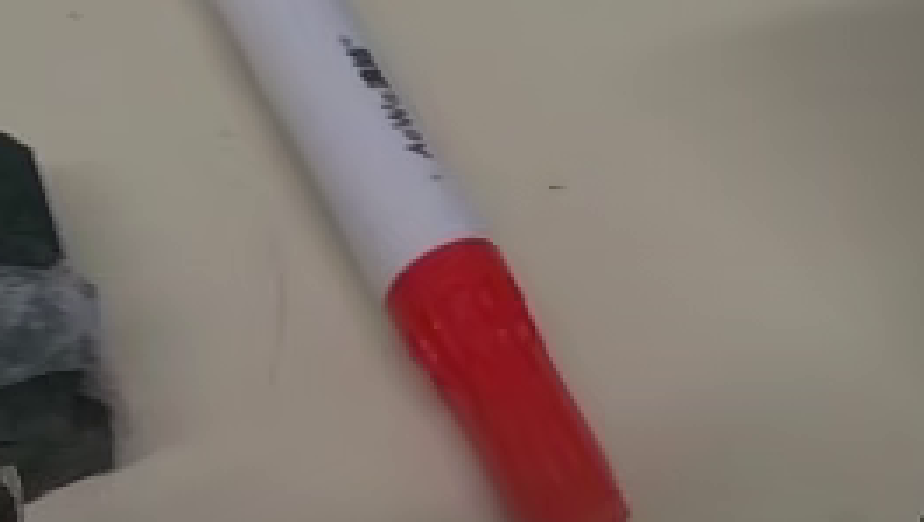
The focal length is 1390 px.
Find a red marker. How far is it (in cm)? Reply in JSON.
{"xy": [425, 253], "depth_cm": 15.2}
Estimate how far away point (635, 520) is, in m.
0.144
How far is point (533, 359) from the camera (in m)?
0.147
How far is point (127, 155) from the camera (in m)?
0.169
